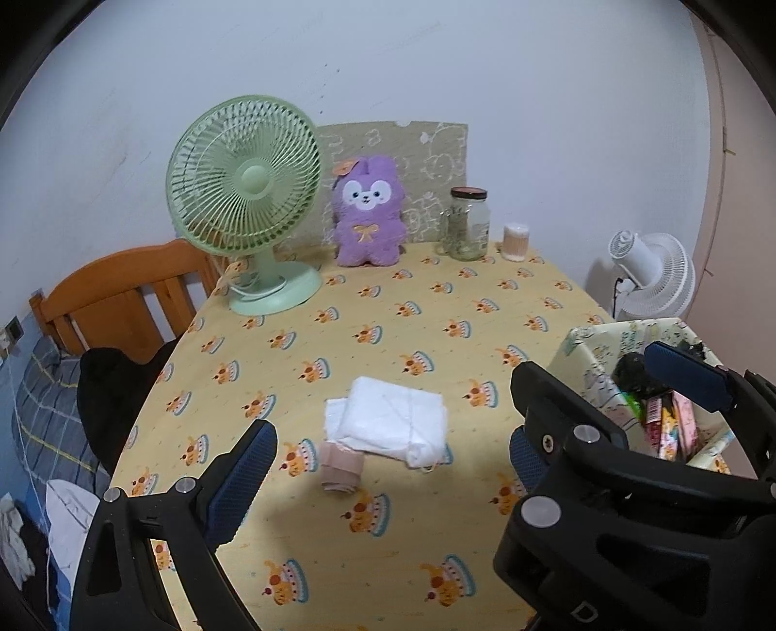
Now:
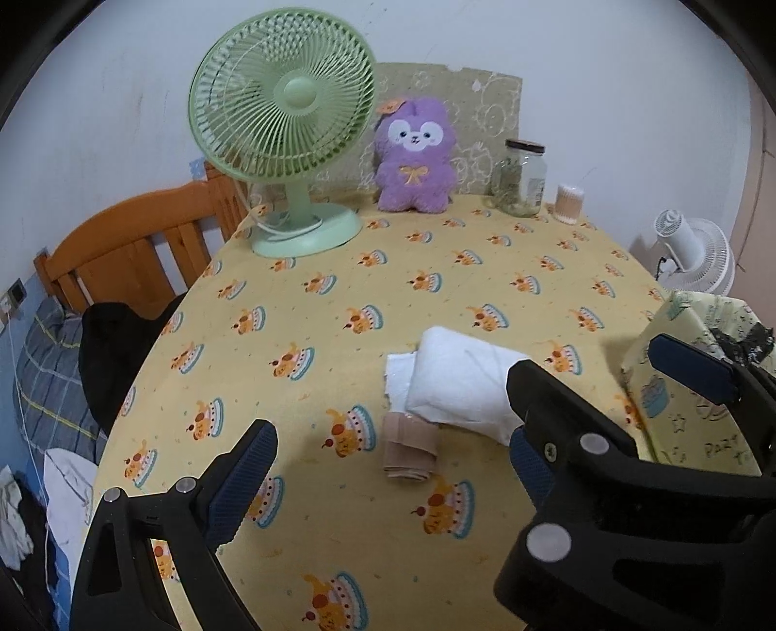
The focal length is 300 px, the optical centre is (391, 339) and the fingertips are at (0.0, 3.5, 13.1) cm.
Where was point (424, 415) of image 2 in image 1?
[349, 445]
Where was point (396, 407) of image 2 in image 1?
[330, 439]
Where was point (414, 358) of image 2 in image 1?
[345, 402]
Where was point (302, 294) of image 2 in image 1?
[268, 349]
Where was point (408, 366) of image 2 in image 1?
[340, 408]
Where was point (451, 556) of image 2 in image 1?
[369, 550]
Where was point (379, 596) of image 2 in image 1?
[316, 577]
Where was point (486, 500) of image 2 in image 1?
[398, 508]
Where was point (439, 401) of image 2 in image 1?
[359, 434]
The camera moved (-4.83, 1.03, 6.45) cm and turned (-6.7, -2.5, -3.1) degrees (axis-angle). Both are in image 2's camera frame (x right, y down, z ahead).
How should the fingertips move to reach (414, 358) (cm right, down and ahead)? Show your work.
Match in image 1: (345, 402)
Lens distortion: small
With the camera's turn undone = (345, 402) rotated by (6.7, 2.5, 3.1) degrees = (357, 364)
Disparity in x = 357 - 414 = -57 px
Pixels from centre = 357 - 391 = -34 px
Depth = (focal length * move right - pixels from centre * move ahead) / disparity = (300 * (-4.83) - (-34) * 6.45) / (-57) = (-1449 - (-219.3)) / (-57) = -1229.7 / (-57) = 21.6 cm
Right of the camera = (x - centre x) * depth / focal length = (414 - 391) * 21.6 / 300 = 1.7 cm
Down from the camera = (y - centre y) * depth / focal length = (358 - 339) * 21.6 / 300 = 1.4 cm
From the fingertips = (right, down, depth) - fingertips = (1.7, 1.4, 21.6) - (0.0, 3.5, 13.1) = (1.7, -2.1, 8.5) cm
Is that point where the fingertips would close? no
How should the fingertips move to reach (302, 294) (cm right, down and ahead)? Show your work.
Match in image 1: (268, 349)
Lens distortion: too large to triangulate
Depth by eye ~ 30.8 cm
Right of the camera ~ -9.5 cm
Down from the camera ~ -4.8 cm
From the fingertips = (right, down, depth) - fingertips = (-9.5, -4.8, 30.8) - (0.0, 3.5, 13.1) = (-9.5, -8.3, 17.7) cm
Is that point where the fingertips would close? no
